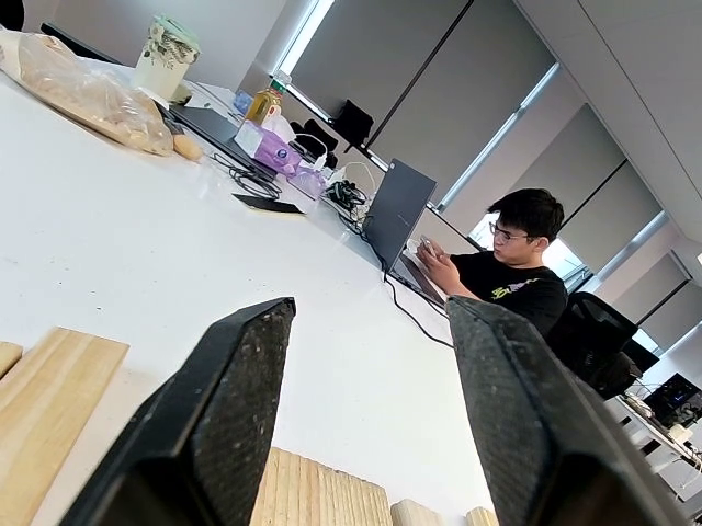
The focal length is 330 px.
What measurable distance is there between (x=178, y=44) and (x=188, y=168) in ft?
0.931

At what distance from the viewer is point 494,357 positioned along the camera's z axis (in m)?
0.068

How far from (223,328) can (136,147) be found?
47.2 centimetres

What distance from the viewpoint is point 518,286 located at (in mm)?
1057

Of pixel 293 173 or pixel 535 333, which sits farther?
pixel 293 173

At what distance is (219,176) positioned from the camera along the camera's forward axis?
57.3cm

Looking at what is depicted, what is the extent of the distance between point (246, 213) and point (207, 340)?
478 millimetres

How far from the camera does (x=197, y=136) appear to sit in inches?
26.48

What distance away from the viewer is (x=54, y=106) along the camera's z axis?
1.198 ft

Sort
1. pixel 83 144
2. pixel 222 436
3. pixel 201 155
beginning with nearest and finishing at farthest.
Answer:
pixel 222 436
pixel 83 144
pixel 201 155

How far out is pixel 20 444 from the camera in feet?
0.375

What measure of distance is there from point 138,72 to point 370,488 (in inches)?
30.55

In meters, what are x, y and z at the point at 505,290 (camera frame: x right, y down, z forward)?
(0.461, 0.021, 1.066)

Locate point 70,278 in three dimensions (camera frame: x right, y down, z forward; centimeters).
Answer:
(-18.3, -0.4, 20.9)

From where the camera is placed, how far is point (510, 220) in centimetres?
103.8

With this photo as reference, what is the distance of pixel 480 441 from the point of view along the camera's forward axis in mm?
76

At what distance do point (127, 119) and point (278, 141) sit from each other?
37.4cm

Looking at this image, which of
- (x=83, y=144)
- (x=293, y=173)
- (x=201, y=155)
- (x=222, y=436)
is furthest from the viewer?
(x=293, y=173)

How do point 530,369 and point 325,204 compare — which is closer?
point 530,369

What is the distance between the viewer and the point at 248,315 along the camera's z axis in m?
0.079

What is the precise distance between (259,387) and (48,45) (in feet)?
1.797

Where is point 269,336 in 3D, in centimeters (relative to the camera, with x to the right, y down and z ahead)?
(-2.2, 1.3, 8.1)

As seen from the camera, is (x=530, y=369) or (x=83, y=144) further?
(x=83, y=144)
